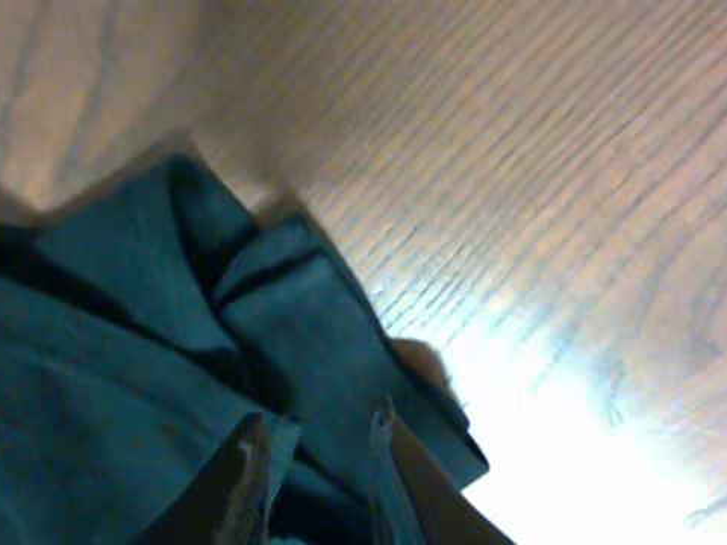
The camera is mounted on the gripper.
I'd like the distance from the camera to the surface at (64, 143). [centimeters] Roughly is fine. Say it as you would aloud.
fourteen centimetres

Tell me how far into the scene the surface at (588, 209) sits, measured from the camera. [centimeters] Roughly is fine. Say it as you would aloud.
sixteen centimetres

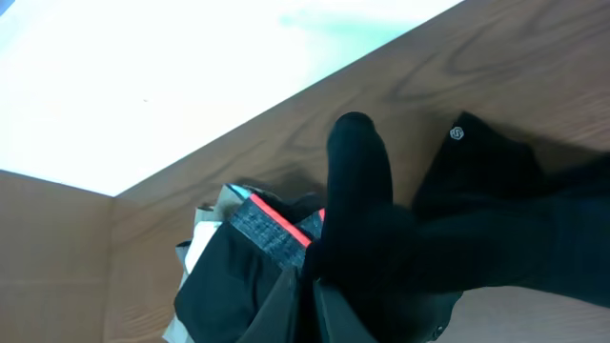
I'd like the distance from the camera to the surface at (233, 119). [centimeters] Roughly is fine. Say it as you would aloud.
sixty-two centimetres

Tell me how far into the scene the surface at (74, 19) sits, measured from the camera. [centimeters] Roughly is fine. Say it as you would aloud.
thirty-nine centimetres

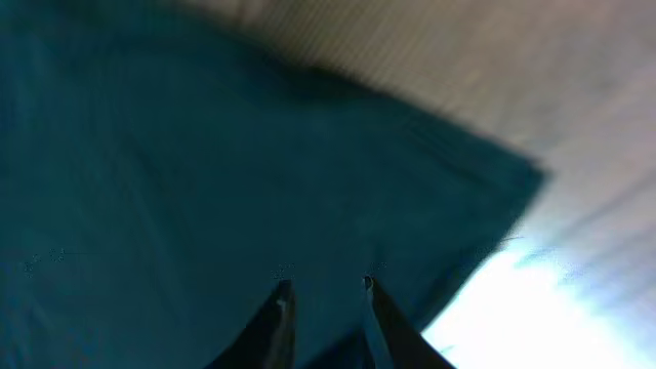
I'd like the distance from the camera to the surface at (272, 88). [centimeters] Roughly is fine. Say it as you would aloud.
twenty-one centimetres

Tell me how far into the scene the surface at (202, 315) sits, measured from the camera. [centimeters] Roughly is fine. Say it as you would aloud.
twenty-four centimetres

